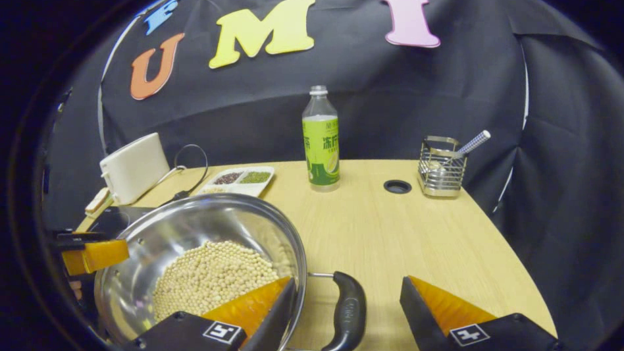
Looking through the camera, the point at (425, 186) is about 13.5 inches away.
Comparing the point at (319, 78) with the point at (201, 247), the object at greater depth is the point at (319, 78).
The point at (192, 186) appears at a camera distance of 19.4 inches.
